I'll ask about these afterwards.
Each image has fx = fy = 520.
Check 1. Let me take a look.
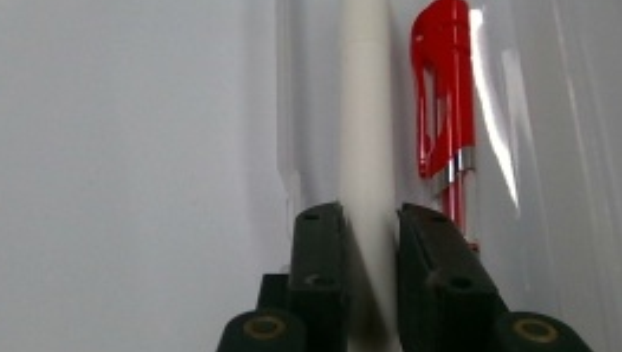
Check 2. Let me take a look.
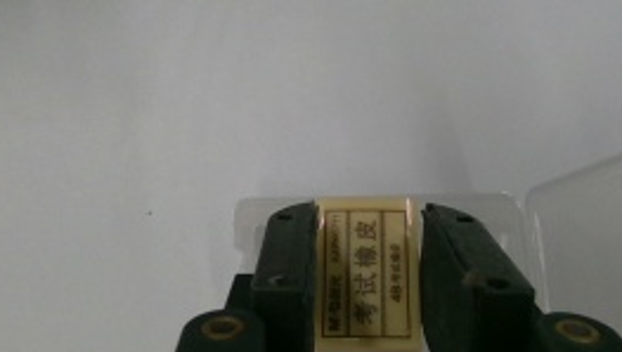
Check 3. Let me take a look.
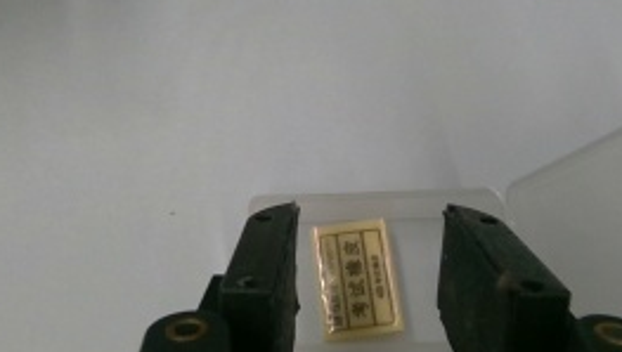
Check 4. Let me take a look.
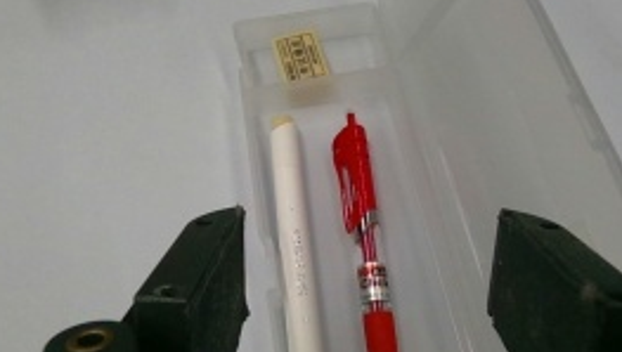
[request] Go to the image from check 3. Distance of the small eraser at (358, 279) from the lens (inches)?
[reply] Looking through the camera, the small eraser at (358, 279) is about 5.5 inches away.
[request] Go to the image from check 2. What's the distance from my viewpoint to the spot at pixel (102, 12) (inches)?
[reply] In camera coordinates, the spot at pixel (102, 12) has a depth of 6.9 inches.
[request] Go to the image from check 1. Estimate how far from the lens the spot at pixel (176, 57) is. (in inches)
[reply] The estimated depth of the spot at pixel (176, 57) from the camera is 5.9 inches.
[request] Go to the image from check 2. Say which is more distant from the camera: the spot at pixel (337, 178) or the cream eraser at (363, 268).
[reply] When the spot at pixel (337, 178) and the cream eraser at (363, 268) are compared by camera distance, the farther is the spot at pixel (337, 178).
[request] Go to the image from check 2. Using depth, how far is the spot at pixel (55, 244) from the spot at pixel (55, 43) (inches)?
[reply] The real-world distance between the spot at pixel (55, 244) and the spot at pixel (55, 43) is approximately 2.7 inches.
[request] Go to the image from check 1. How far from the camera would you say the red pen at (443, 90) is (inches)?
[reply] The distance between the camera and the red pen at (443, 90) comes out to 5.3 inches.
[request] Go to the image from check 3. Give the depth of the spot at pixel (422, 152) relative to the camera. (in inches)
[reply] The spot at pixel (422, 152) has a depth from the camera of 6.7 inches.
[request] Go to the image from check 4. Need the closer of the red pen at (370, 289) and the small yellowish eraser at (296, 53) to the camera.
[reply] Comparing the red pen at (370, 289) and the small yellowish eraser at (296, 53), the smaller distance from the camera belongs to the red pen.
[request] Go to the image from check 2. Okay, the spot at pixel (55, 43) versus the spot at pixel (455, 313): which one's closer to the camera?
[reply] In the depth comparison of the spot at pixel (55, 43) and the spot at pixel (455, 313), the closer one is the spot at pixel (455, 313).
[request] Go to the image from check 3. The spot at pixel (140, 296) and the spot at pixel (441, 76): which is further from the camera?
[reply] For the spot at pixel (140, 296) versus the spot at pixel (441, 76), the deeper object is the spot at pixel (441, 76).
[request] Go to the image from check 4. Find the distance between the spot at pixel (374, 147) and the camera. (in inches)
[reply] The camera is separated from the spot at pixel (374, 147) by 9.5 inches.
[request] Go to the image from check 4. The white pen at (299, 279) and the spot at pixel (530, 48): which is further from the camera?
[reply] Looking at the white pen at (299, 279) and the spot at pixel (530, 48), the one further back is the white pen at (299, 279).
